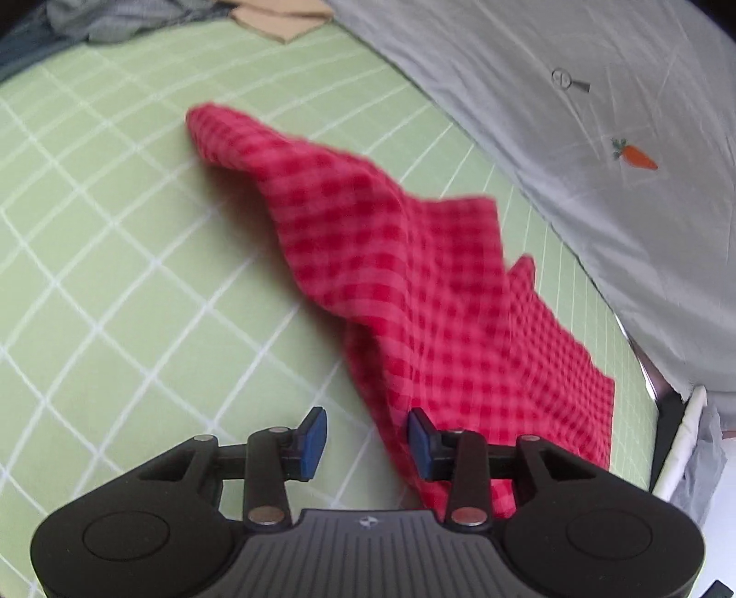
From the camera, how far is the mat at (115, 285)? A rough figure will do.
around 0.14 m
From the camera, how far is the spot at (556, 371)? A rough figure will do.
around 0.30 m
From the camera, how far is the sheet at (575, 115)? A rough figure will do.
around 0.31 m
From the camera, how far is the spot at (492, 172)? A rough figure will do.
around 0.38 m
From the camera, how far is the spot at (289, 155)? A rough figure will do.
around 0.15 m
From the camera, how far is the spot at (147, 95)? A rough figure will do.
around 0.17 m
